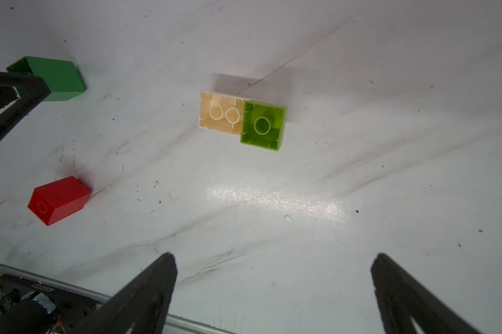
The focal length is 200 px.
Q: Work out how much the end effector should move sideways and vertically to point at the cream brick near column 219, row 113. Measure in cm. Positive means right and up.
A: -4.9, 3.7
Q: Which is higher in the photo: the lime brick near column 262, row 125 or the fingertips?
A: the lime brick near column 262, row 125
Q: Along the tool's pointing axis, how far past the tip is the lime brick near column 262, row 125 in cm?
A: 8.9
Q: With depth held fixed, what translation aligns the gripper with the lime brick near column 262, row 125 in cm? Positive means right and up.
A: -1.0, 3.4
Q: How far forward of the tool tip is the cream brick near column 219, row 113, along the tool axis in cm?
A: 11.3
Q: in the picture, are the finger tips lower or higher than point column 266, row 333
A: higher
